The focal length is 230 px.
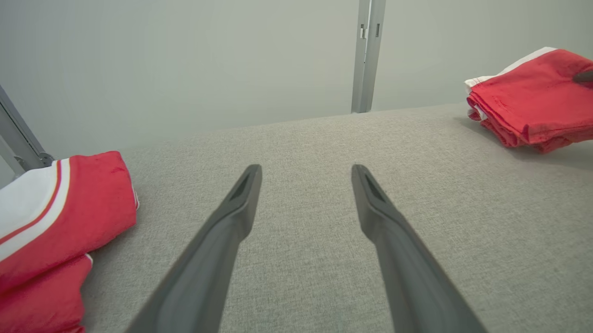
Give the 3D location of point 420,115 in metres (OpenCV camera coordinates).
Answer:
(0.231, -0.080, 0.412)

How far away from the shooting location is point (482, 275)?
0.545ft

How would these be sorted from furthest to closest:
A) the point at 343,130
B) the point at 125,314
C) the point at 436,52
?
the point at 436,52 → the point at 343,130 → the point at 125,314

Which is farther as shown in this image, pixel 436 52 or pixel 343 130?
pixel 436 52

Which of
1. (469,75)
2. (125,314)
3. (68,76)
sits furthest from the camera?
(469,75)

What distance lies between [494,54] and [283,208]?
36.43 inches

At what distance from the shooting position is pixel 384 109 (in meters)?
0.770

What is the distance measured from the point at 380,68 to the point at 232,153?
0.577m

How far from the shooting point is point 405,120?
392 millimetres

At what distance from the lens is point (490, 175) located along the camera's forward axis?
0.827 ft

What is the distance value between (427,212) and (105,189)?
0.311m

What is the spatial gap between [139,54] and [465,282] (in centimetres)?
75.7

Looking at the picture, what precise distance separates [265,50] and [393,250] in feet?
2.119

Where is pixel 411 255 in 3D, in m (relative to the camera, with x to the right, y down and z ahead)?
(0.033, 0.027, 0.063)

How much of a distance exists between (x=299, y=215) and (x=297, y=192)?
0.032 m

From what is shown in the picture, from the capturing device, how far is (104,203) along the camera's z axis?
20.4 centimetres

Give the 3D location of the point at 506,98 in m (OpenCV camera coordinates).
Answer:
(0.302, -0.087, 0.310)

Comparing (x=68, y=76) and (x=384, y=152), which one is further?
(x=68, y=76)

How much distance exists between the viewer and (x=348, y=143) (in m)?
0.328

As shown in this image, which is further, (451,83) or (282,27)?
(451,83)

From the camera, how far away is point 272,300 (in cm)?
16.2

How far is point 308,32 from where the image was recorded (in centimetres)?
60.7

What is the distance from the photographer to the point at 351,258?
0.183 m
